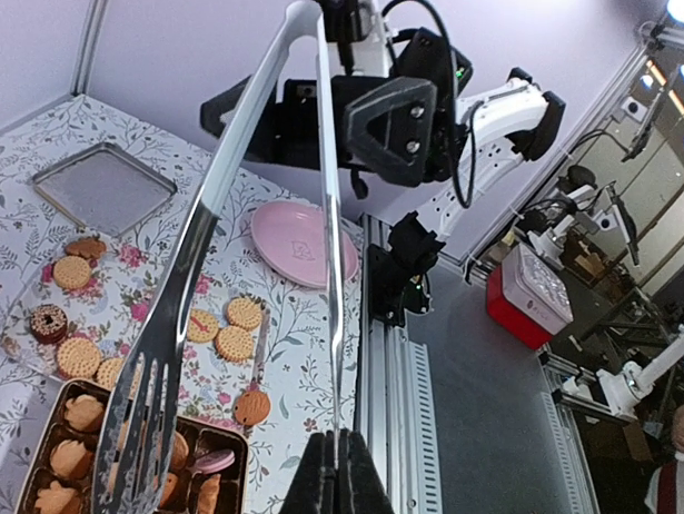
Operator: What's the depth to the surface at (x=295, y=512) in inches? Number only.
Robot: 2.3
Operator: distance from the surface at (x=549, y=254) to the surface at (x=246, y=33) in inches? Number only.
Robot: 50.1
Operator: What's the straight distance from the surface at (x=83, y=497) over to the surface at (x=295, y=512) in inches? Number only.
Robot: 11.2
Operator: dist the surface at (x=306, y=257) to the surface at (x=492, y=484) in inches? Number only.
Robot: 18.7
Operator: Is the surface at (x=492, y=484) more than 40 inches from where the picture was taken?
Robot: No.
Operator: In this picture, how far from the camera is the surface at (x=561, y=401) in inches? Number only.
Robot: 28.1
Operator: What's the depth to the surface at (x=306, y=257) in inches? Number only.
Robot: 25.0
